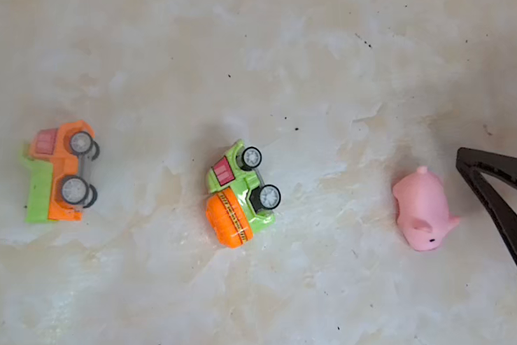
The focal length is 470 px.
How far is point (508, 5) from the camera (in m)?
0.360
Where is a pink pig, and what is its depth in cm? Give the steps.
Position in the image: (418, 192)
Edges: (397, 222), (445, 198)
Size in the image = √((445 − 397)² + (222 − 198)²) = 54 px
Actual size ≈ 3.3 cm
Depth = focal length × actual size ÷ size in the image = 470 × 3.3 ÷ 54 = 28.7 cm
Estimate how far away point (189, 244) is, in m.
0.267
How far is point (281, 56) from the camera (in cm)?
30.2
